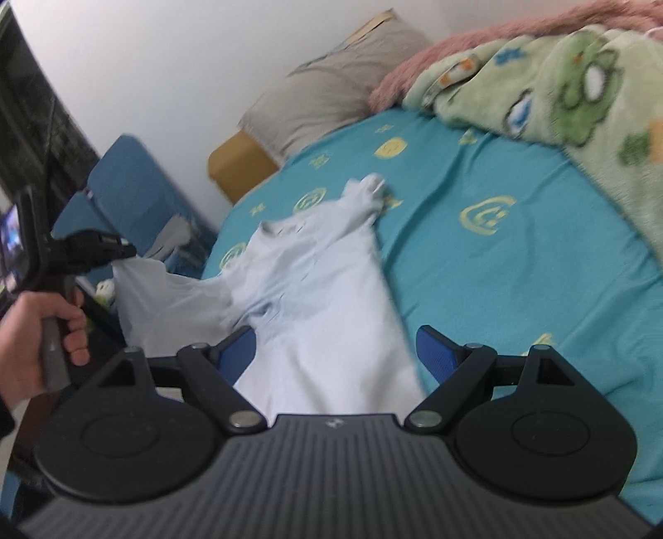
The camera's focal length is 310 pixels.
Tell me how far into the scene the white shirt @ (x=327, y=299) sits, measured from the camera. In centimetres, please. The depth is 30.5 cm.
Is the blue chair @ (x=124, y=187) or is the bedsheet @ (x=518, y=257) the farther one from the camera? That's the blue chair.
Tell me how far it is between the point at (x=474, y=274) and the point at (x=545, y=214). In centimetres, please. Looks like 10.9 cm.
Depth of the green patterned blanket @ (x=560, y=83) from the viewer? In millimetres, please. 269 mm.
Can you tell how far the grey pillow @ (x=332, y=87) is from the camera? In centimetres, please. The grey pillow @ (x=332, y=87) sits about 83.2 cm away.
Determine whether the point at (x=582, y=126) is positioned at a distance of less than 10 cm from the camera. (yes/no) no
